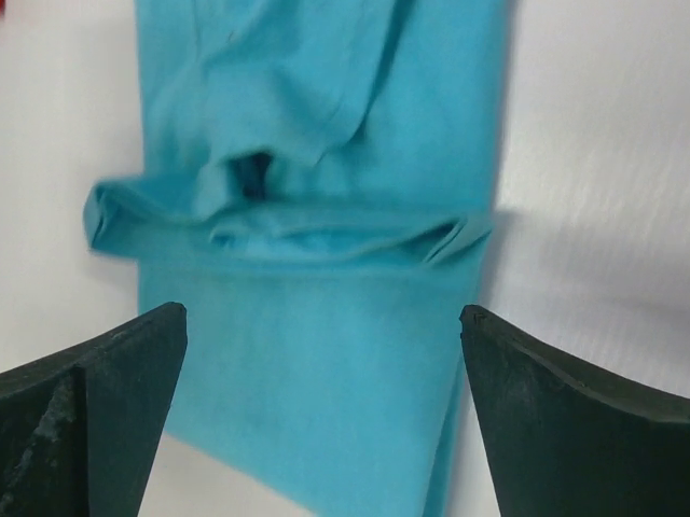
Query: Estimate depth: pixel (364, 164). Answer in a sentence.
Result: From the lens, pixel (364, 164) is about 0.204 meters away.
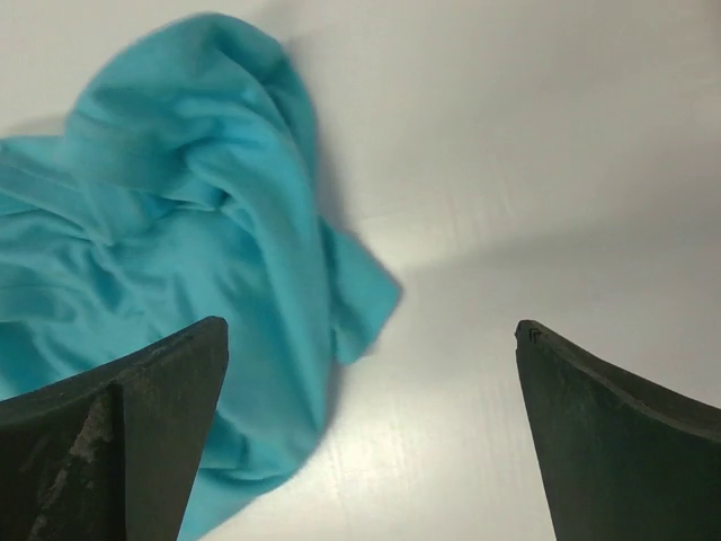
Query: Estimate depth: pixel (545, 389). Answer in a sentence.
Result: From the lens, pixel (545, 389) is about 0.118 meters away.
